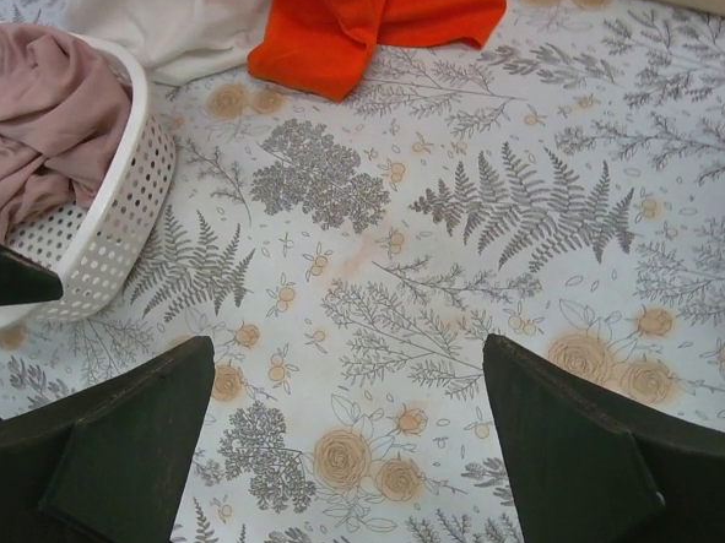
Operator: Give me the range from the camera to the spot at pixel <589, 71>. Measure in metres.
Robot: 0.379m, roughly.
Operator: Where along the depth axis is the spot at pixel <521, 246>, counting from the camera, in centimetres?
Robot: Approximately 34.8cm.
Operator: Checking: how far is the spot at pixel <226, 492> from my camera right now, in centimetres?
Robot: Roughly 33.7cm.
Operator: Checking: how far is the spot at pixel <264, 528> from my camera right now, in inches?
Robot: Around 12.8in.
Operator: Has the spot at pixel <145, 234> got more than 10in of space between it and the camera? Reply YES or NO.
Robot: YES
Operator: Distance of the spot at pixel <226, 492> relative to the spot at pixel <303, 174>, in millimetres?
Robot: Somewhere around 252mm.
